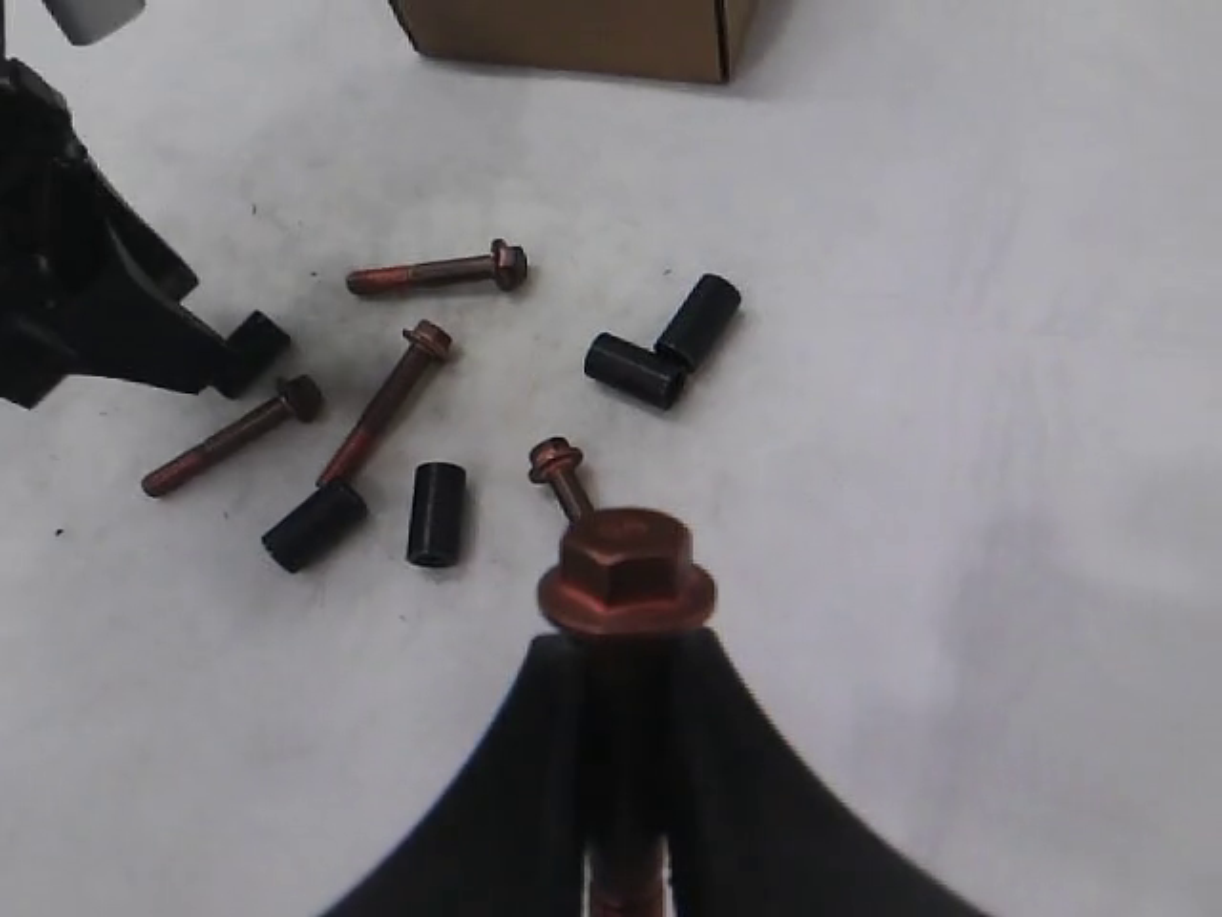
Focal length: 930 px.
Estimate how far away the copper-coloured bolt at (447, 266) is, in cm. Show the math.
True size ≈ 6.9 cm
Edges: (359, 269), (527, 264)
Apparent size = √((527 - 359)² + (269 - 264)²) = 168 px
Distance from the camera = focal length × true size / apparent size = 930 × 6.9 / 168 = 38.2 cm
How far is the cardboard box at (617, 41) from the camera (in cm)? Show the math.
True size ≈ 14.5 cm
Edges: (411, 41), (743, 41)
Apparent size = 743 - 411 = 332 px
Distance from the camera = focal length × true size / apparent size = 930 × 14.5 / 332 = 40.6 cm
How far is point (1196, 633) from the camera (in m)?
0.278
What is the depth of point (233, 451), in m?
0.354
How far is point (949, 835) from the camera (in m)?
0.268
